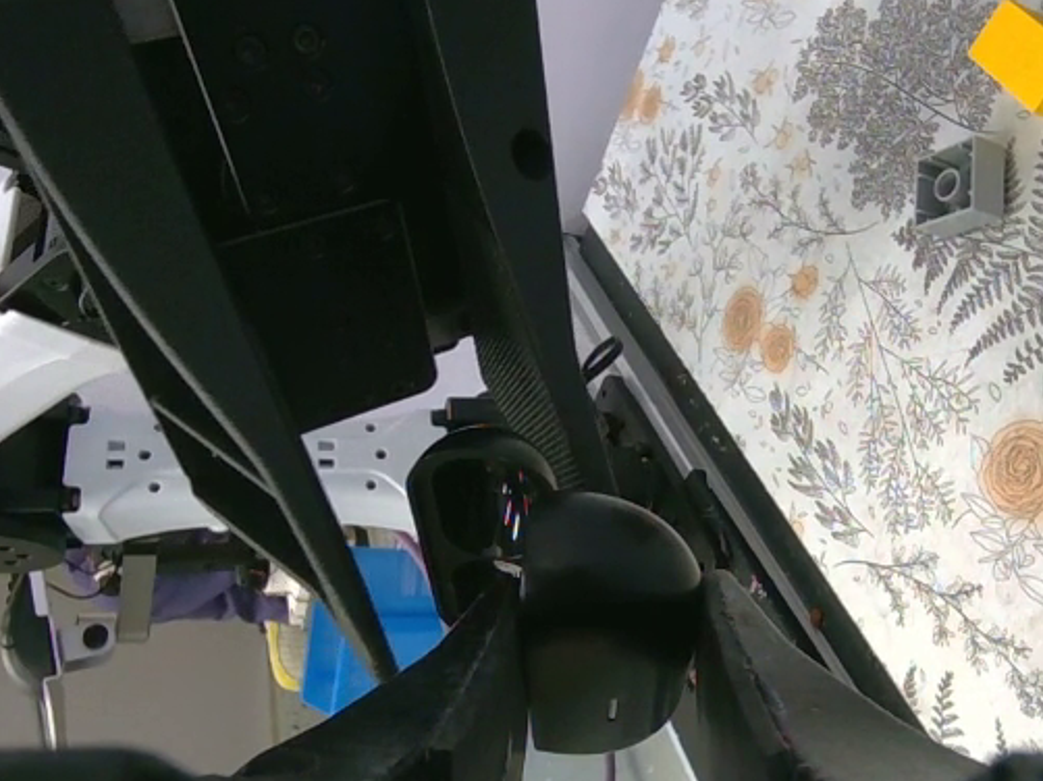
[INFO] the yellow block seen at x=1023, y=55 camera distance: 34.4 centimeters
[INFO] width of the grey block seen at x=963, y=200 in scene: 3.6 centimeters
